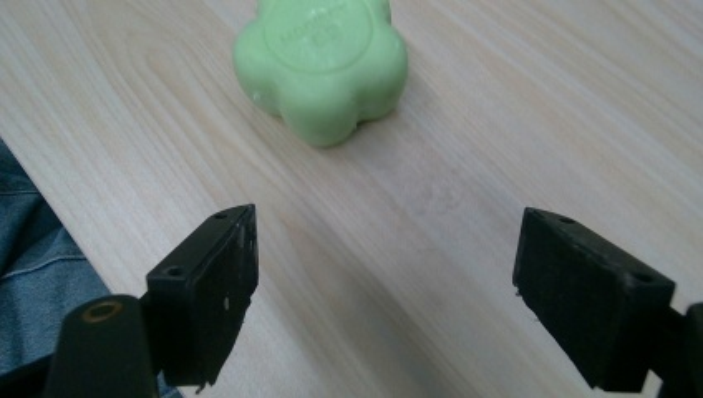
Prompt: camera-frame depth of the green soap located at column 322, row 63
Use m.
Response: 0.124 m

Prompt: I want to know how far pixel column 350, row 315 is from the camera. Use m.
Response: 0.137 m

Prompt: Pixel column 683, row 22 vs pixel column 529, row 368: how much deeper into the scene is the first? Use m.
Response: 0.037 m

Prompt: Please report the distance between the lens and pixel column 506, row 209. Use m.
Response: 0.147 m

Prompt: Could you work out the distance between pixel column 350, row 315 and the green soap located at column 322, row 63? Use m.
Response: 0.092 m

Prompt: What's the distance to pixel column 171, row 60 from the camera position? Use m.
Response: 0.164 m

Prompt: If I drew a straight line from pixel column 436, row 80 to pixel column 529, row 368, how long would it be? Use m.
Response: 0.123 m

